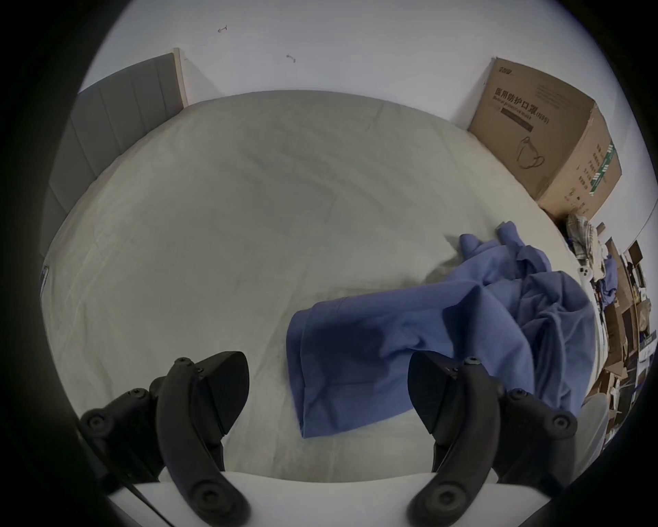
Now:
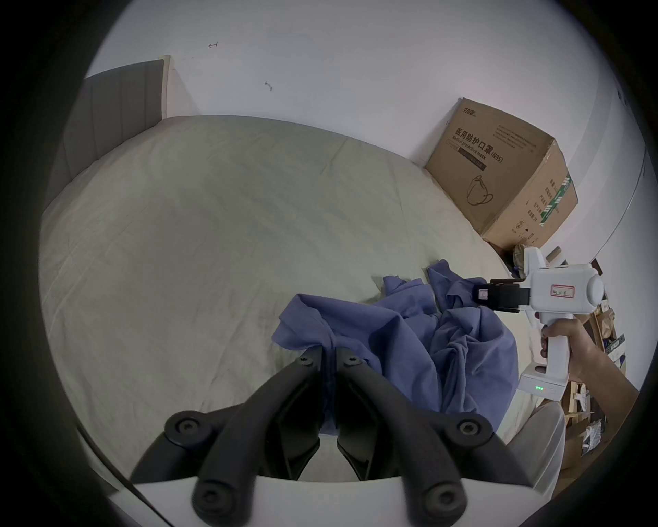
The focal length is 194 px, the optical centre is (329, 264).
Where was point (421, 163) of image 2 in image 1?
[464, 126]
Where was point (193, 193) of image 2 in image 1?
[226, 159]
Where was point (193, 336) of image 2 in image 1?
[232, 314]
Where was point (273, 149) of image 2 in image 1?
[309, 113]
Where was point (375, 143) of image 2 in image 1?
[414, 105]
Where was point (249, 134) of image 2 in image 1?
[280, 103]
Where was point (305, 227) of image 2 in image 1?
[361, 182]
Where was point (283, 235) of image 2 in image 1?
[337, 191]
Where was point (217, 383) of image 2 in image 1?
[263, 374]
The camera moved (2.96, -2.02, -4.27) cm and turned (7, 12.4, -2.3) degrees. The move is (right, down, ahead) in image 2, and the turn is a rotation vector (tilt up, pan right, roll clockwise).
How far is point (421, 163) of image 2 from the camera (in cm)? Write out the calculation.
Same point in image 1: (464, 126)
Lens distortion: too large to triangulate
Estimated depth: about 96.3 cm
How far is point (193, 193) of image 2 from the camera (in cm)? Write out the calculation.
Same point in image 1: (226, 159)
Lens distortion: too large to triangulate
Estimated depth: about 28.2 cm
